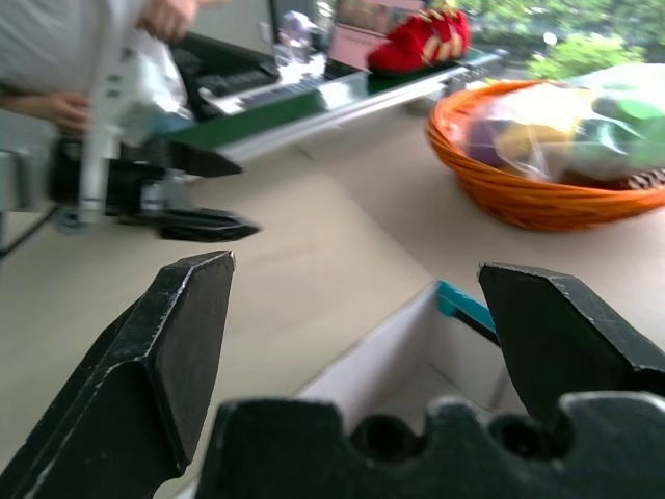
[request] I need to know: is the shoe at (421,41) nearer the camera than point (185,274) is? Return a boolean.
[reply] False
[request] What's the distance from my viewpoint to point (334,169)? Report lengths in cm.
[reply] ~52.0 centimeters
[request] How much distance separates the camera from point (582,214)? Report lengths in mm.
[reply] ~360 millimeters
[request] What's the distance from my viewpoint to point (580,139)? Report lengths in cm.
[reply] ~36.3 centimeters
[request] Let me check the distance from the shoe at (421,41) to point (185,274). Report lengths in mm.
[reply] ~599 millimeters
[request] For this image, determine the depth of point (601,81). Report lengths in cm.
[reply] ~40.5 centimeters
